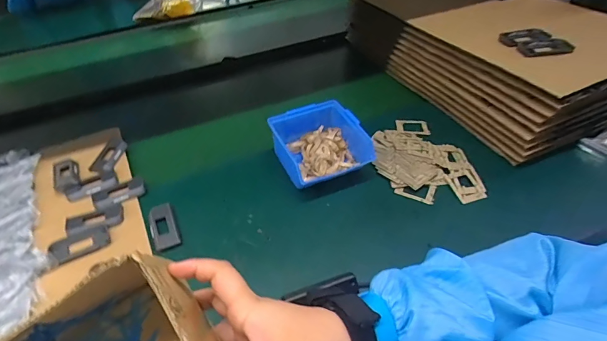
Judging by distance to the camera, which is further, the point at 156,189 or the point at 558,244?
the point at 156,189

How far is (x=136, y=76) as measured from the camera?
101.4cm

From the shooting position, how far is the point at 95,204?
1.786 ft

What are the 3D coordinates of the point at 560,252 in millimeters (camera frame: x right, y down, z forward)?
(228, 73, 344)

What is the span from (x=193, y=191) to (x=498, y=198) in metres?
0.445

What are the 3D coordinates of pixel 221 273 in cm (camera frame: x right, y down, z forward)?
(-6.5, 8.2, 29.9)

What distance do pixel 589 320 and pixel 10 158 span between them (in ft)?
2.555

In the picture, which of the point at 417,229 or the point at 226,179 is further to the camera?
the point at 226,179

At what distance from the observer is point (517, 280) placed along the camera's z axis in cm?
32.3

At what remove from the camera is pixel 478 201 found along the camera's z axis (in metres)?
0.543

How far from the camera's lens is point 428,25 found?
2.245ft

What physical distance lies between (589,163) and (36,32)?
5.260ft

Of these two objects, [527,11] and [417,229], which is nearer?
[417,229]

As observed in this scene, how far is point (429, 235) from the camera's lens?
20.46 inches

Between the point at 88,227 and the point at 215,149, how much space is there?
230mm

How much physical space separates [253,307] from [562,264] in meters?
0.267

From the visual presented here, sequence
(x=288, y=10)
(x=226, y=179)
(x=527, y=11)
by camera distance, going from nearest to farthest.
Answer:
(x=226, y=179) → (x=527, y=11) → (x=288, y=10)

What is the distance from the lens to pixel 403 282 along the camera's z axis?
30.0 centimetres

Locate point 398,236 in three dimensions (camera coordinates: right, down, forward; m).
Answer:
(0.129, 0.091, 0.524)

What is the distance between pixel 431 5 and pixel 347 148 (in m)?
0.567

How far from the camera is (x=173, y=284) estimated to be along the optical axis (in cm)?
28.8

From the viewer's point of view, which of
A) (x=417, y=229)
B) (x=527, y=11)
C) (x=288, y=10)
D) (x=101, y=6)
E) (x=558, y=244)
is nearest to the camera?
(x=558, y=244)

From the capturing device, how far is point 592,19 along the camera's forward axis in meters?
0.638
